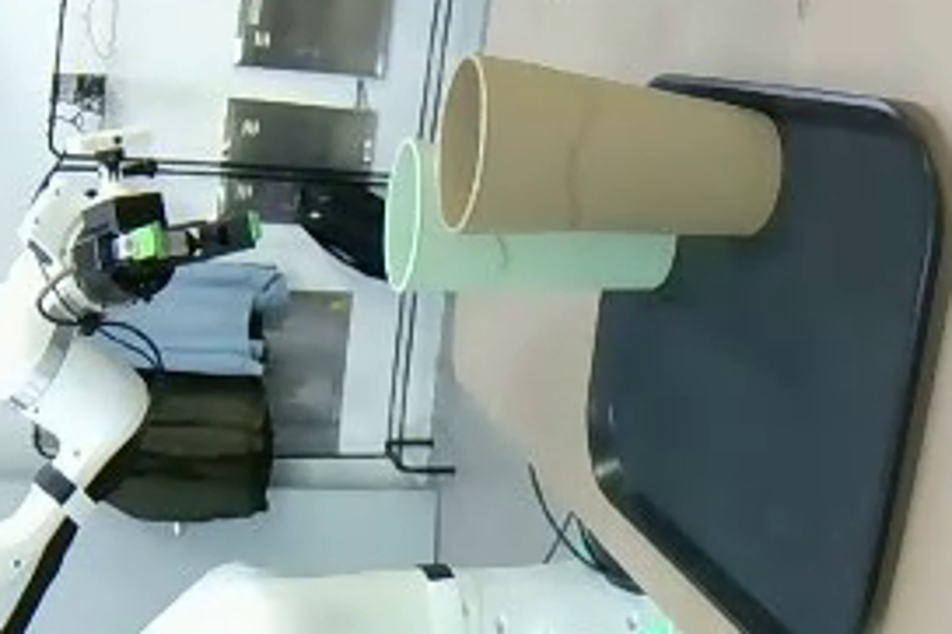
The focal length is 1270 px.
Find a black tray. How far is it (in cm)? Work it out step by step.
Location: (750, 415)
Opposite edges: (714, 599), (810, 93)
Size in pixels = √((810 − 714)² + (599 − 93)²) = 515 px
Actual size ≈ 26.2 cm
Depth = focal length × actual size / size in pixels = 1270 × 26.2 / 515 = 64.6 cm
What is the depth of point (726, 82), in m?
0.653
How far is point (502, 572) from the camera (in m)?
1.113
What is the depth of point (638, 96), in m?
0.585
